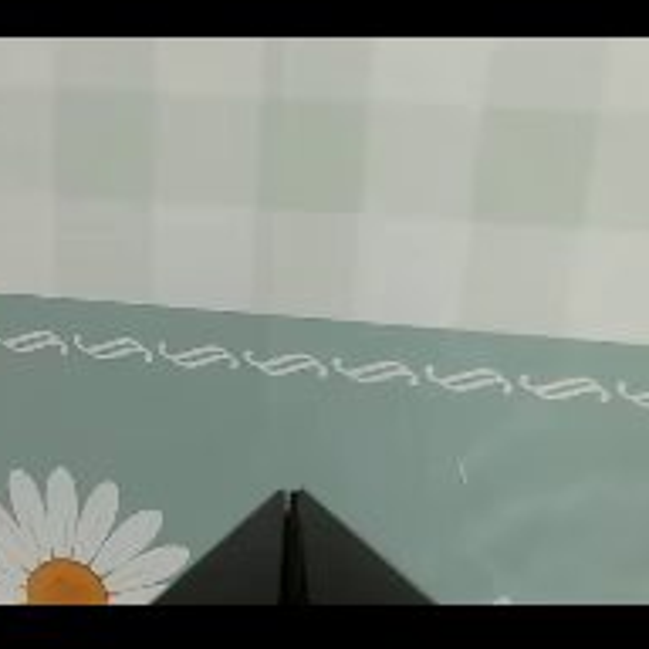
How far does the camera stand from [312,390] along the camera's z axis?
31.5 cm

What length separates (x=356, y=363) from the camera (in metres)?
0.312

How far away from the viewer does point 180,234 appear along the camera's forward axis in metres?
0.307

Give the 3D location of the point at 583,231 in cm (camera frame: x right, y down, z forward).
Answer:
(9.5, -3.4, 29.5)

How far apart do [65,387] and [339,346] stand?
0.118 metres

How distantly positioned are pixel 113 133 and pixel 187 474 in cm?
14.3

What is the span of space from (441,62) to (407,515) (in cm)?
17.7

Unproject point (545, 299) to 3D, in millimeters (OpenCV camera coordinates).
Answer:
(84, -9, 301)

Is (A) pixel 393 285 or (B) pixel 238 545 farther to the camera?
(A) pixel 393 285

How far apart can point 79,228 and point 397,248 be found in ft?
0.418

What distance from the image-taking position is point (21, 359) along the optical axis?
323mm

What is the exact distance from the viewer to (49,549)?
0.338 m

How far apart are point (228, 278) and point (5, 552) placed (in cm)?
16.4

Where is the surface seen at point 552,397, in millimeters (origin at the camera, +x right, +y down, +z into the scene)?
(89, 29, 307)

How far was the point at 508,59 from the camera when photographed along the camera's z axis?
0.936 ft

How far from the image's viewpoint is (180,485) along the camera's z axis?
327 mm

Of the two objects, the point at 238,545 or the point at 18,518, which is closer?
the point at 238,545

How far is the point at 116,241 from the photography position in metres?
0.310

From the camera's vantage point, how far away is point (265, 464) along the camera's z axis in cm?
32.2

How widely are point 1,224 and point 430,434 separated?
0.195m
